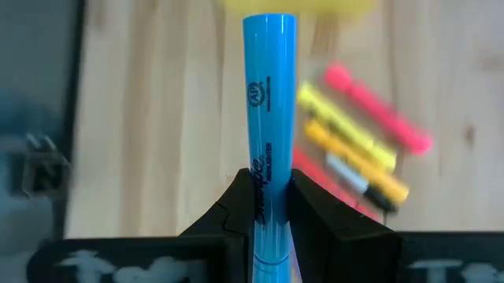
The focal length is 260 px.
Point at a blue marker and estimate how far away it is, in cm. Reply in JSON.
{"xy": [270, 31], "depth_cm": 8.0}
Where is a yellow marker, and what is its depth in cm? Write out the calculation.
Position in the image: (394, 189)
Opposite edges: (306, 123), (404, 198)
Size in the image = √((404 - 306)² + (198 - 123)²) = 123 px
Real size ≈ 11.8 cm
Distance from the camera = focal length × real size / size in the image = 260 × 11.8 / 123 = 24.9 cm
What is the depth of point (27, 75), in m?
0.333
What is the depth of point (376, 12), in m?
0.280
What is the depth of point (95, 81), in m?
0.320
